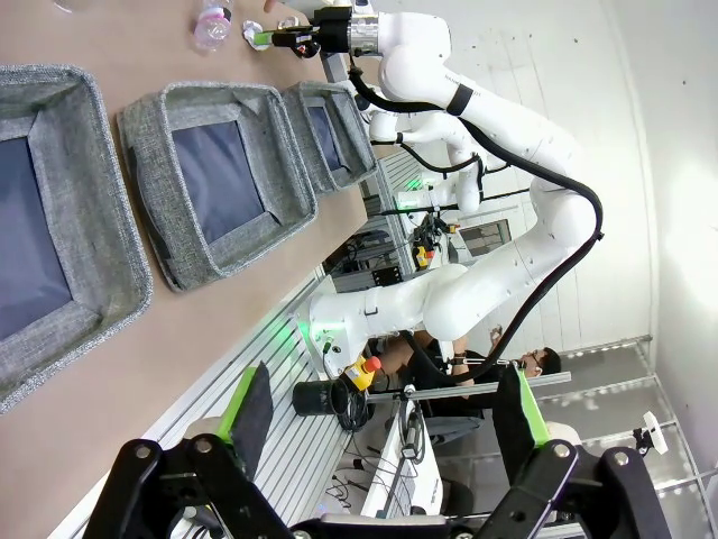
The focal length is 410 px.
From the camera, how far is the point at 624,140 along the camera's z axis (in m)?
3.00

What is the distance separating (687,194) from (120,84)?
331.1cm

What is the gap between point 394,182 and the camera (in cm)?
206.0

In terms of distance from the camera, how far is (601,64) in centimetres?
279.5

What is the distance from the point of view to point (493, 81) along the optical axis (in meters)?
3.19

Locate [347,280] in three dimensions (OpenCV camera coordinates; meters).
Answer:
(-0.093, 0.029, 2.177)

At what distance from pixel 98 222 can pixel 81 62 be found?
20.1cm

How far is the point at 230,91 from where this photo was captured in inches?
19.53

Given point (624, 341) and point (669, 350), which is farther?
point (624, 341)

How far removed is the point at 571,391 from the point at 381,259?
272.7 centimetres

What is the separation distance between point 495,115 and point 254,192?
409mm

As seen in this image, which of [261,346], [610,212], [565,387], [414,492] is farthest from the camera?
[565,387]

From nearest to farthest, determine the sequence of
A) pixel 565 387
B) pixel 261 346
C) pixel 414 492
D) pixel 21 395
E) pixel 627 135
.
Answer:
pixel 21 395
pixel 261 346
pixel 414 492
pixel 627 135
pixel 565 387

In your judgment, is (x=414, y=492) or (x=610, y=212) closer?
(x=414, y=492)

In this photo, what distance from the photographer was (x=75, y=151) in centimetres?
29.3

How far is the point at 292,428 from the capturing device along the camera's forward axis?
842mm

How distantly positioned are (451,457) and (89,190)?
3375 millimetres

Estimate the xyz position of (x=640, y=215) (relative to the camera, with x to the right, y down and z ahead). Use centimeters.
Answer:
(258.6, -56.0, 319.7)

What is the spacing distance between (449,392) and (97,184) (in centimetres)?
113.2

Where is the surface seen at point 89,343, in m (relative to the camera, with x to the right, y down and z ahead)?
(-0.202, 0.050, 0.249)

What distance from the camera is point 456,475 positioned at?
2.94 metres

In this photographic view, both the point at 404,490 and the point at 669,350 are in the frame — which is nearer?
the point at 404,490

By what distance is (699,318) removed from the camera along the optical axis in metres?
2.39
